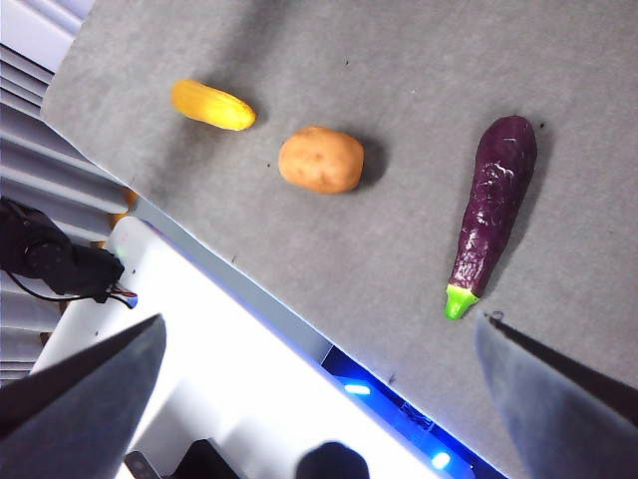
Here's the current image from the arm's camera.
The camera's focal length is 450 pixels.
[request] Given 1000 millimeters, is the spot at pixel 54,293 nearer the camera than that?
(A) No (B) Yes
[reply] B
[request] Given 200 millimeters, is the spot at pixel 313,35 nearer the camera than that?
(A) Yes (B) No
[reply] B
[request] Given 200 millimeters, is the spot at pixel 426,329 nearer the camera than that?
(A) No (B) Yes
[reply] A
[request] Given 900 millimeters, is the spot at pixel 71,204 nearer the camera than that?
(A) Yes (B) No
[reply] B
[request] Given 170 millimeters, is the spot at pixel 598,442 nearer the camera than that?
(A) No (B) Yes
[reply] B
